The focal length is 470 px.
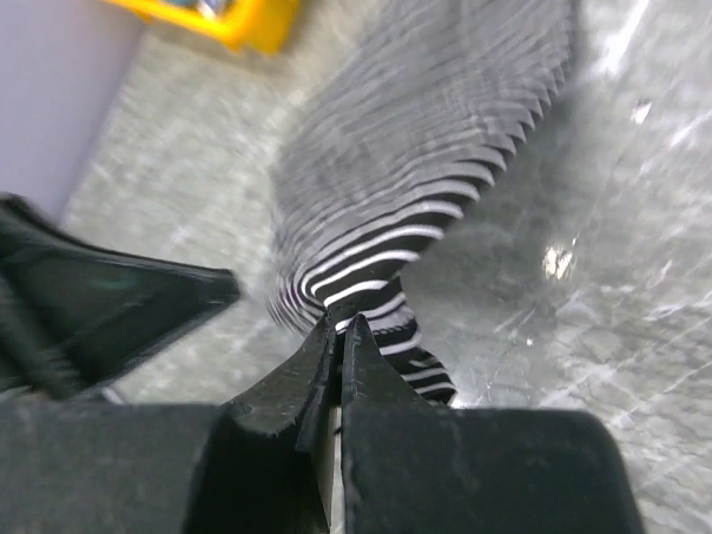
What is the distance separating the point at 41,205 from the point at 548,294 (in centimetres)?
58.7

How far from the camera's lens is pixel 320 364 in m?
0.10

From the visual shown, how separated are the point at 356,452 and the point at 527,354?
29.1 centimetres

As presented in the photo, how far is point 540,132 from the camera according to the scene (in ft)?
1.02

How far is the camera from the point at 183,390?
16.90 inches

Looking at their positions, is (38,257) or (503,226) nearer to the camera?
(38,257)

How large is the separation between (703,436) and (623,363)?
0.05 metres

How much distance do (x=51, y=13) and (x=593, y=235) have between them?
1.858 feet

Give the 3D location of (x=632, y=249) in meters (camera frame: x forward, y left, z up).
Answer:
(0.278, -0.168, 0.011)

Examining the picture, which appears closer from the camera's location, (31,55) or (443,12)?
(443,12)

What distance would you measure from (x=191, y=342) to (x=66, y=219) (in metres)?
0.26

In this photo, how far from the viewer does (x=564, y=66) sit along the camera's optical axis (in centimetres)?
30.9

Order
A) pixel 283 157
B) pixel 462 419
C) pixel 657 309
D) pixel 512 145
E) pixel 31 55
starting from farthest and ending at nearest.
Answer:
1. pixel 31 55
2. pixel 283 157
3. pixel 512 145
4. pixel 657 309
5. pixel 462 419

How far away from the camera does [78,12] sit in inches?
19.73

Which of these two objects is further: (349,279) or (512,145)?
(512,145)

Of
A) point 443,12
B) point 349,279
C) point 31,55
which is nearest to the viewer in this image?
point 349,279

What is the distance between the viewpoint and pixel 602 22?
303 mm

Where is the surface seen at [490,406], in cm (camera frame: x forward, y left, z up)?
(30.4, -8.9, -9.2)

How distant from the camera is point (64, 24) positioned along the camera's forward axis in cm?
49.8

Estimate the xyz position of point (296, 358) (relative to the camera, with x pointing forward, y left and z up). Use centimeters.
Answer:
(10.2, 1.3, -2.0)

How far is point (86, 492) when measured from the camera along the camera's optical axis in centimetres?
3.0

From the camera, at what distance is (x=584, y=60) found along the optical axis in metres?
0.30

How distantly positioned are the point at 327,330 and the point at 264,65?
38.3 cm
